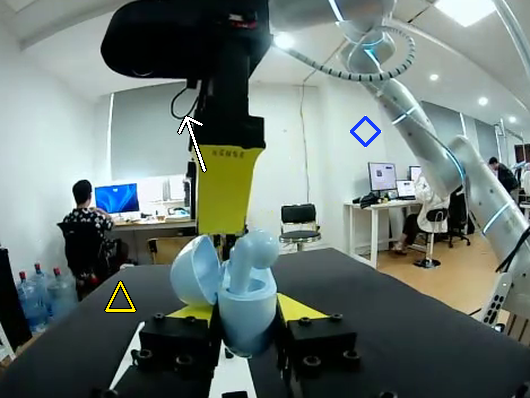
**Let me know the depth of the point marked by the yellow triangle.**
Around 0.41 m

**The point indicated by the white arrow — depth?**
Around 2.80 m

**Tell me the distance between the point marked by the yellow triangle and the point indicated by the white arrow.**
Around 2.77 m

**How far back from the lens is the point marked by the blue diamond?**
Around 2.99 m

